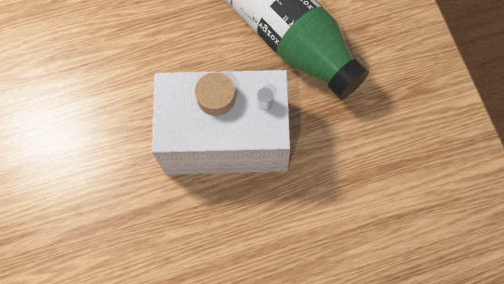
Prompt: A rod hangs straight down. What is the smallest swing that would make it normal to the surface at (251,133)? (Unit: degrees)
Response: 0

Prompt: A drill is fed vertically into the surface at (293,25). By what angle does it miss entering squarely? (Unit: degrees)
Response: 24

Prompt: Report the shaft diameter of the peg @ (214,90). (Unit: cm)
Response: 2.6

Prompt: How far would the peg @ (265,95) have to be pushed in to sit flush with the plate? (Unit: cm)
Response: 1.4

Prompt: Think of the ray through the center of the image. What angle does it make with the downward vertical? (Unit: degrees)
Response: 19

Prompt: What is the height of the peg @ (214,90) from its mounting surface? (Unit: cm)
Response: 1.2

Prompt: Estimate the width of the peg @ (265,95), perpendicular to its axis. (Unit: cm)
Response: 1.1

